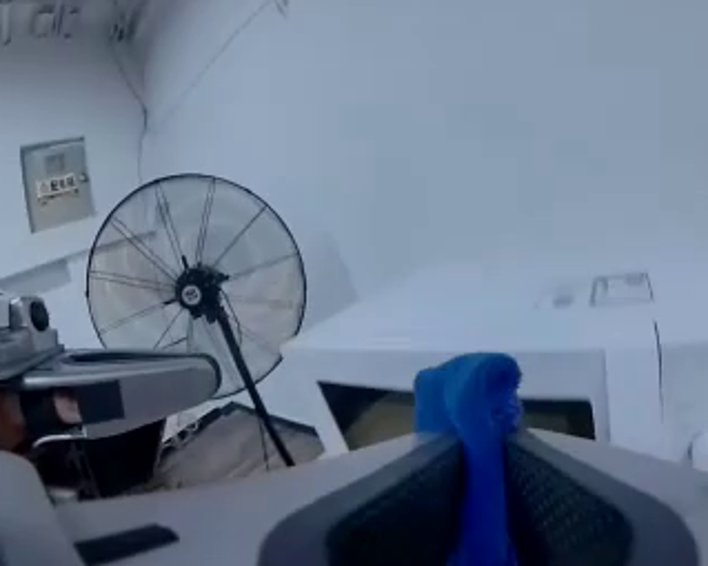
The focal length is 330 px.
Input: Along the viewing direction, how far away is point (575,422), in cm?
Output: 18.2
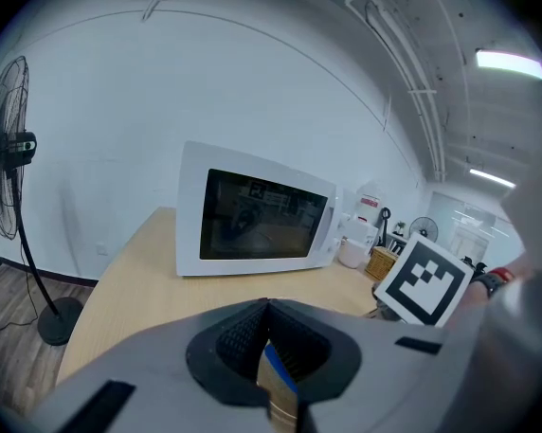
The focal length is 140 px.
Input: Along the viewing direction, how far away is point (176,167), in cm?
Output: 75.2
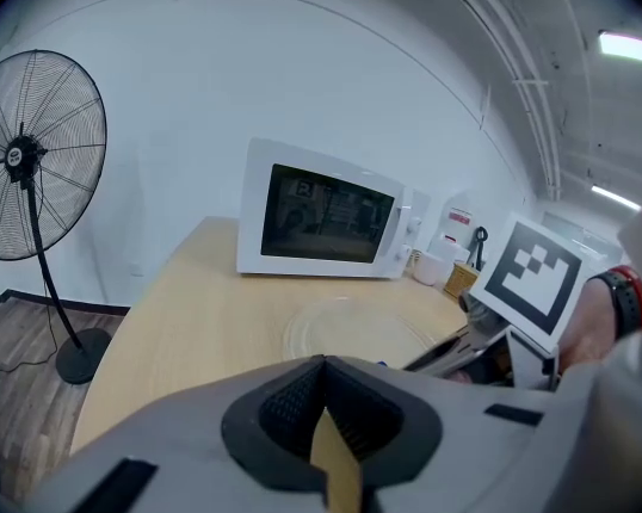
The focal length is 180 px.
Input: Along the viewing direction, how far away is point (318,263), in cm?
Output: 38.7
